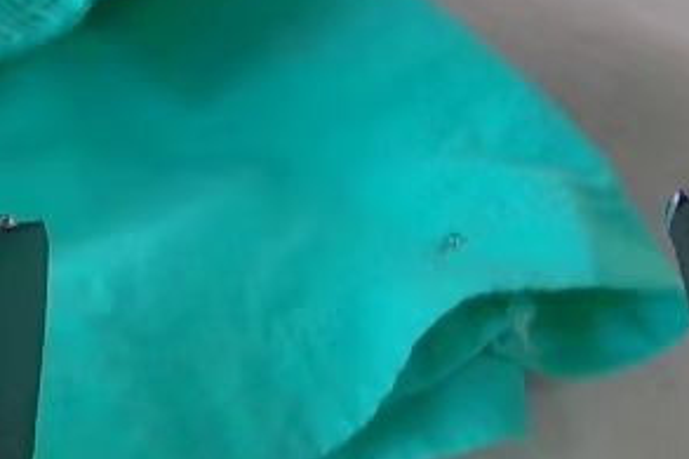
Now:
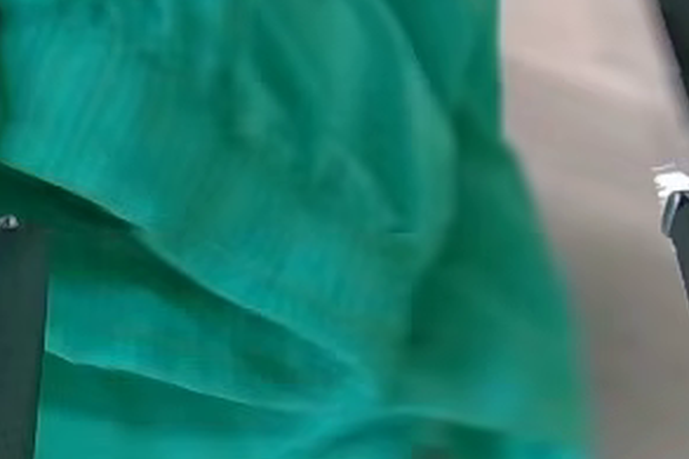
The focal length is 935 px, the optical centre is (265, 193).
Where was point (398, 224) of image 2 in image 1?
moved
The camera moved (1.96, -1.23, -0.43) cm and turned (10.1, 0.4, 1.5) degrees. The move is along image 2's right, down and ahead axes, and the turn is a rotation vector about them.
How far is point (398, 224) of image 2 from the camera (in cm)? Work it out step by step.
In image 1: it moved, so can't triangulate
Depth ≈ 18.1 cm
